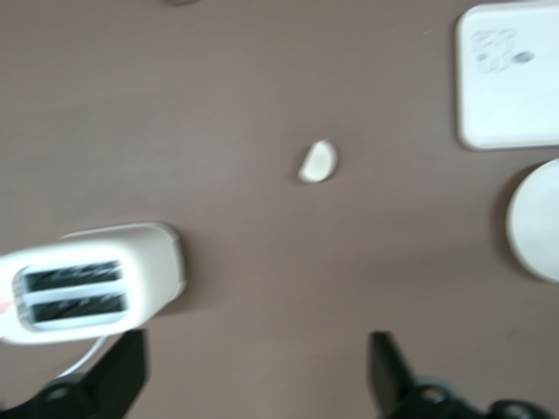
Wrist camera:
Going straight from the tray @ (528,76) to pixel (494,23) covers 0.10 meters.
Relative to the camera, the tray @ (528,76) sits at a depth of 0.58 meters.
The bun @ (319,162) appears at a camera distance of 0.59 meters.
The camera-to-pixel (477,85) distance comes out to 0.59 meters.
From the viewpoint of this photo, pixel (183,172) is 0.63 meters away.
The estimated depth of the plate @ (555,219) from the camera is 0.60 meters.
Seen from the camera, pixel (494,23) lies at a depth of 0.58 meters.
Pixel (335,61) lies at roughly 0.61 meters from the camera.
